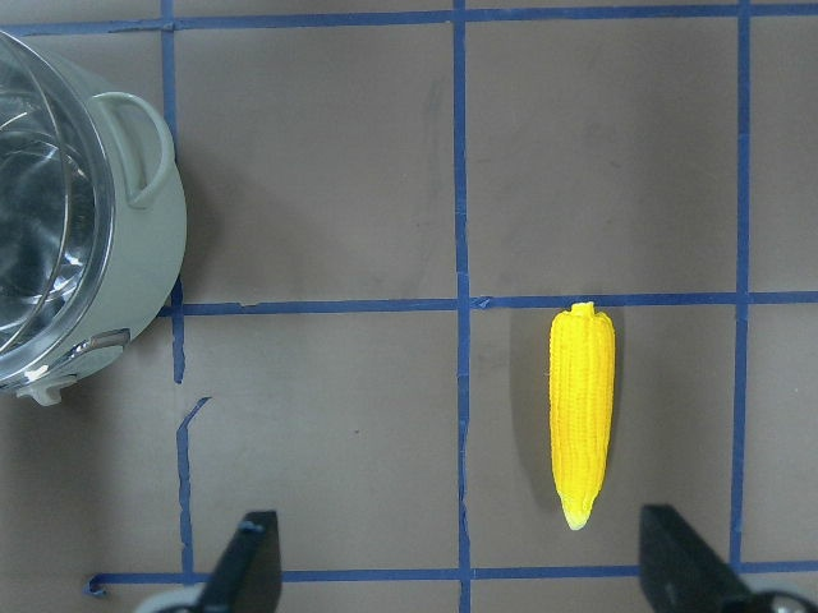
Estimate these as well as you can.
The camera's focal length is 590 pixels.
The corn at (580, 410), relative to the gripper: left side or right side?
right
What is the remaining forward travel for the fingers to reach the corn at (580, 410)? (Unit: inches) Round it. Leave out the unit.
12
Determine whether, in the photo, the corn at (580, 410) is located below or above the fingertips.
above
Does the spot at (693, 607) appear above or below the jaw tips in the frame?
below
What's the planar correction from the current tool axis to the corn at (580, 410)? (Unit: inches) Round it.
right 5 and down 2
